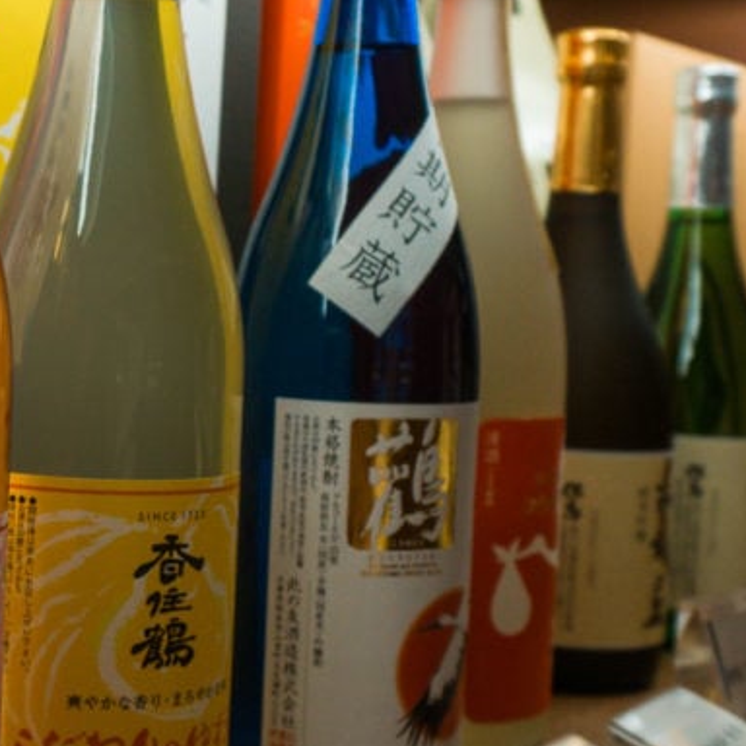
The green glass bottle located at (715, 360) and the blue glass bottle located at (356, 406) differ in depth, and the closer of them is the blue glass bottle.
